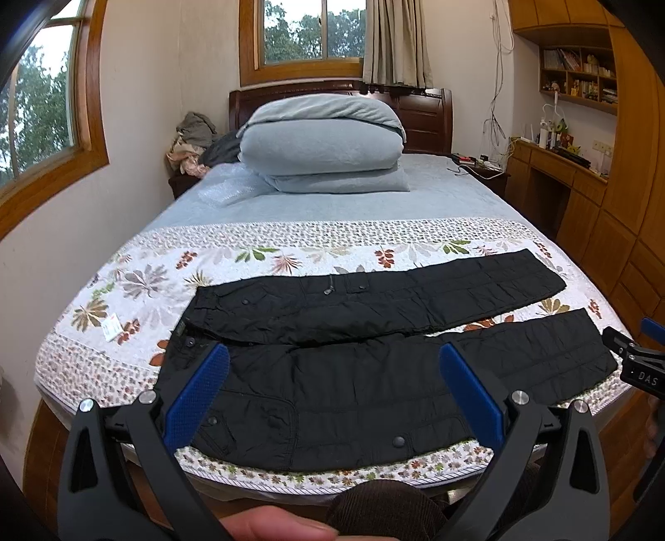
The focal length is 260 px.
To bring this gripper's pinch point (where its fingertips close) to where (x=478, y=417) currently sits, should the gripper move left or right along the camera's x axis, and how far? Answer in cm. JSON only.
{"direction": "right", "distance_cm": 5.4}

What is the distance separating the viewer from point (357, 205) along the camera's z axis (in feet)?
3.10

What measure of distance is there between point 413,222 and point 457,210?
0.25 m

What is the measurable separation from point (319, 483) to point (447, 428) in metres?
0.19

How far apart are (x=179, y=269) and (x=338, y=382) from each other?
531 millimetres

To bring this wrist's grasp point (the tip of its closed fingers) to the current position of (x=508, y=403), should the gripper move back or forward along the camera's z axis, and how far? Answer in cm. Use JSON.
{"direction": "back", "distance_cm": 6.6}

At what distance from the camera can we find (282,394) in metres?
0.34

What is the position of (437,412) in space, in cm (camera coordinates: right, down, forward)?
(15.0, 19.9, 30.8)

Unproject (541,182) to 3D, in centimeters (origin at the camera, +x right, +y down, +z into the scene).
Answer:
(182.9, -81.1, 158.8)

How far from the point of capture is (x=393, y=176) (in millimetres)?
1031

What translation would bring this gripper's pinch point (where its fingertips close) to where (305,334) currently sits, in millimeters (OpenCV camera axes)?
(-49, 72, 314)

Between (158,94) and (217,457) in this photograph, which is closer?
(217,457)

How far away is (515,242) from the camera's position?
0.70m

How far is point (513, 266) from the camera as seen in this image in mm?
588

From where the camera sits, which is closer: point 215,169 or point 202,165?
point 215,169

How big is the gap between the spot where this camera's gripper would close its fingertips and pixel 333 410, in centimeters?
24.8

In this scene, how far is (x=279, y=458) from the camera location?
0.26 m

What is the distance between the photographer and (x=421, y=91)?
1.56 meters

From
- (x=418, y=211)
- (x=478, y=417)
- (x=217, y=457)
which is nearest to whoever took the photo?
(x=478, y=417)

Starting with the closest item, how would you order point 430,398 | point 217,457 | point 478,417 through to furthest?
1. point 478,417
2. point 217,457
3. point 430,398

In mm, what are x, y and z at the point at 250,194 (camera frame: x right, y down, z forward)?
(-361, -349, 1039)

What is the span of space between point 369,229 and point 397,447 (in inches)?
25.09

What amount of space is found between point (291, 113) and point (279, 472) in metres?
1.12

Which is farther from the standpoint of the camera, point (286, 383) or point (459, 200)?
point (459, 200)

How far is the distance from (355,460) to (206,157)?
1917 millimetres

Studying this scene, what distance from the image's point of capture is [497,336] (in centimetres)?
40.3

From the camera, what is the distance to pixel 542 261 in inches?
23.48
